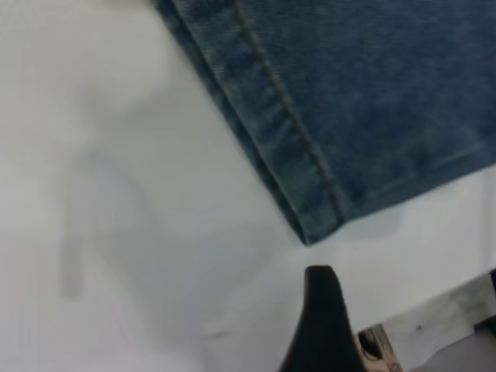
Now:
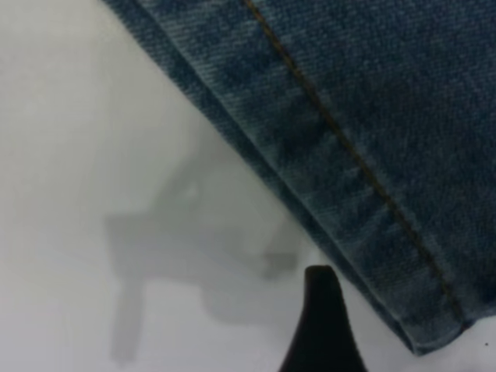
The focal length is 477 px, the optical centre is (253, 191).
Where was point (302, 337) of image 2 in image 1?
on the gripper
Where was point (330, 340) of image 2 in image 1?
on the gripper
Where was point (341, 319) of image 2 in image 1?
on the gripper
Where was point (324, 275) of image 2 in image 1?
on the gripper
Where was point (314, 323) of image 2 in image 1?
on the gripper
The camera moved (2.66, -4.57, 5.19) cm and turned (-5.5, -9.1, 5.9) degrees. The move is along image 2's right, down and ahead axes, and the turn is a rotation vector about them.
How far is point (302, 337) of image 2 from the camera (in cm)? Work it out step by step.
In image 1: it moves with the camera, so can't triangulate
Depth by eye ≈ 9.2 cm
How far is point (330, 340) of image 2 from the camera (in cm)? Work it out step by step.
In image 1: it moves with the camera, so can't triangulate
Depth by eye ≈ 9.1 cm
